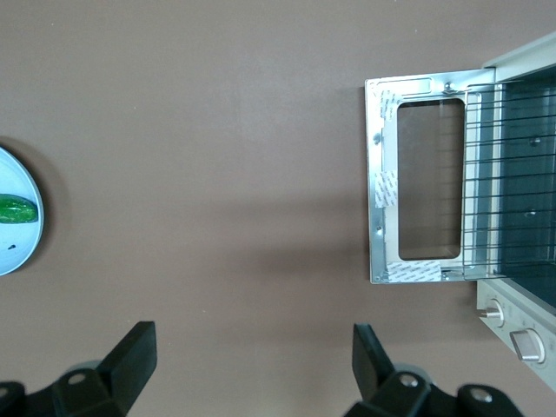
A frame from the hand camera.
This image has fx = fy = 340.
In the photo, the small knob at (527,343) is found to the right of the gripper.
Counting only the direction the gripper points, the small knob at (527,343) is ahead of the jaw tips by 20.6 centimetres.
